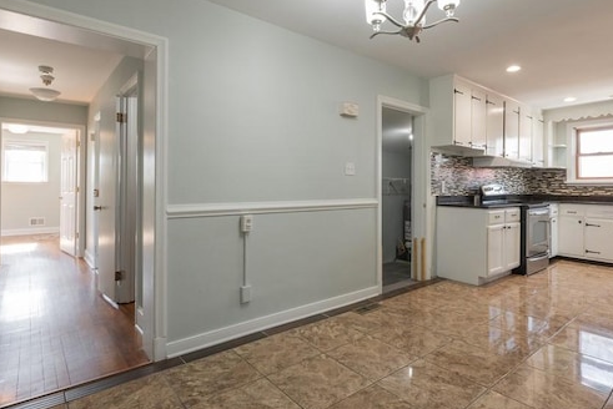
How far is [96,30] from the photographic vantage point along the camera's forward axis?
6.81 feet

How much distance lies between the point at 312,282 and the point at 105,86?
3.35 meters

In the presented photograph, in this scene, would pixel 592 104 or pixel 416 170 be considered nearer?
pixel 416 170

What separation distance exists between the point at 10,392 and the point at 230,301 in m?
1.25

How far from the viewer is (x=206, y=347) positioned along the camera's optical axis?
8.45 ft

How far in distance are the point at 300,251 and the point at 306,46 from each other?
1.77 meters

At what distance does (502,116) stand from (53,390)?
209 inches

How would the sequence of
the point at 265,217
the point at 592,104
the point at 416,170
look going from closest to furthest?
the point at 265,217 → the point at 416,170 → the point at 592,104

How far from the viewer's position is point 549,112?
18.2 ft

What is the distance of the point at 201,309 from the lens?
2572 mm

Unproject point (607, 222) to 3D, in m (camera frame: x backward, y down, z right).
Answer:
(-4.74, 0.25, 4.24)

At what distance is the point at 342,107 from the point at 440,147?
63.1 inches

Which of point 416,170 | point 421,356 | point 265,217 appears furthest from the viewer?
point 416,170

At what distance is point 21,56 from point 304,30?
113 inches

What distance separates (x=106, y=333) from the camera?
2870mm

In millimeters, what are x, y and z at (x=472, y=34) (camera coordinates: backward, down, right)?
(-2810, -1436, 1401)

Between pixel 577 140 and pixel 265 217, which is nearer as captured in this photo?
pixel 265 217

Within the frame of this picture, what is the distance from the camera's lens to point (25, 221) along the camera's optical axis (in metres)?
8.48

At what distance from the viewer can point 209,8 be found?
248cm

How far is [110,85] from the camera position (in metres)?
3.95

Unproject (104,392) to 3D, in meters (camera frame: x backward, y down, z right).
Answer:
(-2.09, 1.02, -1.10)

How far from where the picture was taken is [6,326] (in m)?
3.04

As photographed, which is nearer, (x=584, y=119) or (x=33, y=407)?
(x=33, y=407)
